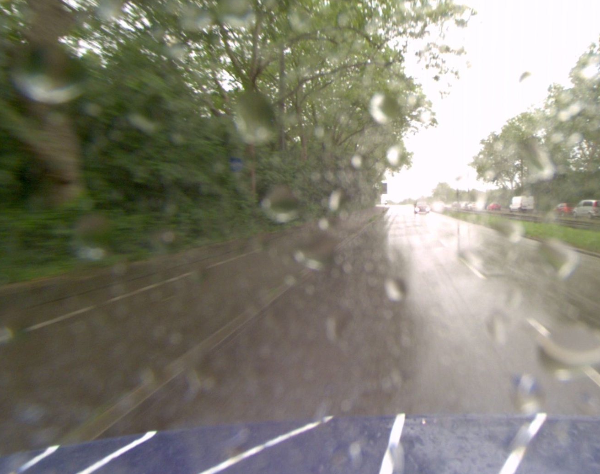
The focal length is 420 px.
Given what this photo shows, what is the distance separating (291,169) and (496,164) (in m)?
55.3

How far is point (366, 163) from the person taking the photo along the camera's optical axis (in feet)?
206

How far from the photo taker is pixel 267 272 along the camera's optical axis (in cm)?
1001

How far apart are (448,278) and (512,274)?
1549 millimetres

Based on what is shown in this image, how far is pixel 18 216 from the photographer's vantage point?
9861mm

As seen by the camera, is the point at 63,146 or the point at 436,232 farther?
the point at 436,232

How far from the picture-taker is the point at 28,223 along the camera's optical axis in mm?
9133

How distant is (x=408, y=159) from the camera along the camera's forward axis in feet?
241

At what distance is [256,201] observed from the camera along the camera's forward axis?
2062 cm

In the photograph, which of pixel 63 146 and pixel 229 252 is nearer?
pixel 63 146

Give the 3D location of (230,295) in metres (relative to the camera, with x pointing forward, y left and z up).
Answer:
(7.81, 1.06, -0.99)

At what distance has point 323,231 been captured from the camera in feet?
70.3

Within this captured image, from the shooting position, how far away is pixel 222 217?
15600 mm

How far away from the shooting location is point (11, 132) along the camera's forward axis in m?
7.75

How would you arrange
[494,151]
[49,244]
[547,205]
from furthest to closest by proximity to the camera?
[494,151] → [547,205] → [49,244]

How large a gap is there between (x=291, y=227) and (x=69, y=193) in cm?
1470

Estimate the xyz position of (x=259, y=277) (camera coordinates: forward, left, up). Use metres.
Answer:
(9.42, 0.73, -0.84)

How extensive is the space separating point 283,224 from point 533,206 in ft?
150

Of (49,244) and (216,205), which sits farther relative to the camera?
(216,205)

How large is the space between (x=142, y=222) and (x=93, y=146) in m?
1.97

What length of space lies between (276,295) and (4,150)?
539 cm

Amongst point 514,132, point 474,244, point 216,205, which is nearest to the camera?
point 474,244

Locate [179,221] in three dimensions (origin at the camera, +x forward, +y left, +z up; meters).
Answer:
(13.00, 3.18, 0.49)
